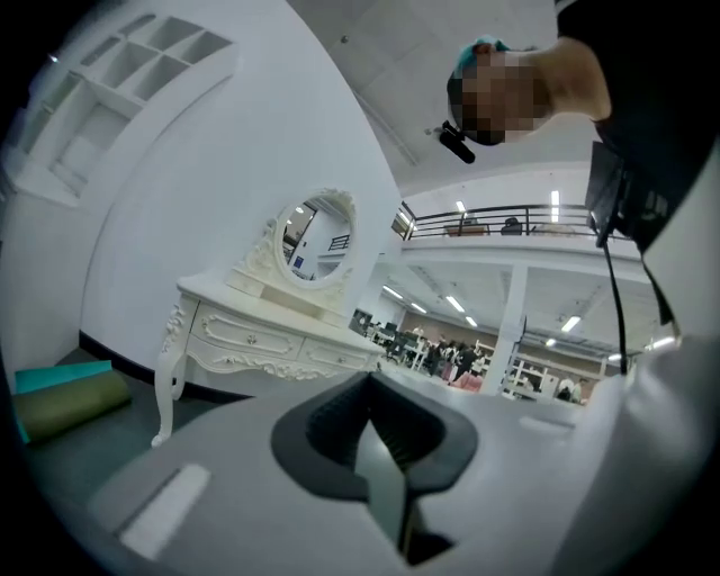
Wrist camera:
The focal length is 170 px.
<question>How much deeper does point column 486, row 366 sit in the image than the dressing table seen at column 259, row 326? Round it. Tell me briefly.</question>
<answer>Roughly 4.1 m farther from the camera.</answer>
<question>Looking at this photo, what's the depth of point column 421, row 198? Round it. Tell me briefly.</question>
<answer>4.9 m.</answer>
<question>For this image, determine the depth of point column 356, row 204. Round it. Tell me briefly.</question>
<answer>Around 1.2 m.</answer>
<question>Next, the distance between the dressing table seen at column 259, row 326 and point column 416, row 321. Round it. Tell me briefly.</question>
<answer>Roughly 6.7 m.</answer>
<question>Depth-wise, which is further back, point column 235, row 182 or point column 458, row 276? Answer in a sentence.</question>
<answer>It would be point column 458, row 276.</answer>
